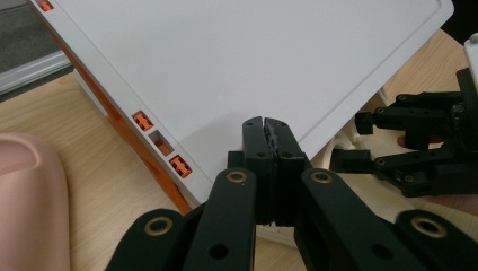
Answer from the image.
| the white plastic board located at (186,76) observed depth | 11.9 cm |
